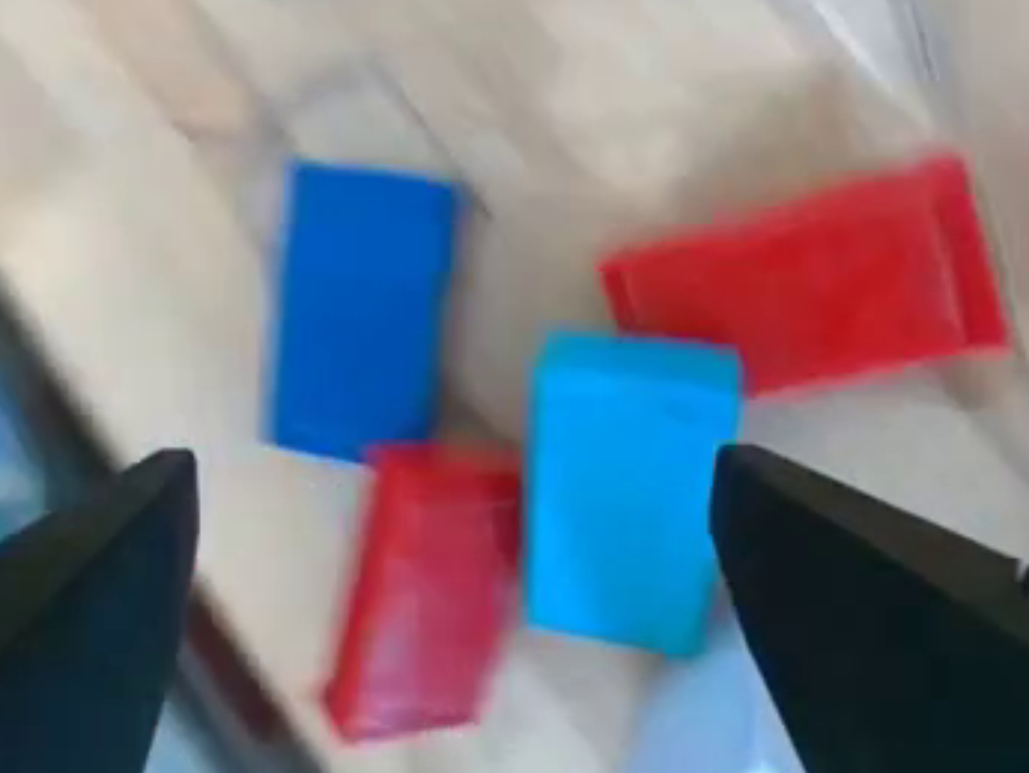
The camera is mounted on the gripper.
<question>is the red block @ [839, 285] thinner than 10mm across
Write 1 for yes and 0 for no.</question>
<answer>0</answer>
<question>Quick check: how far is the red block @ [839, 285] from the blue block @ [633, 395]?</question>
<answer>I'd say 40mm.</answer>
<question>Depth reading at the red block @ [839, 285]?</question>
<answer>Roughly 166mm from the viewpoint.</answer>
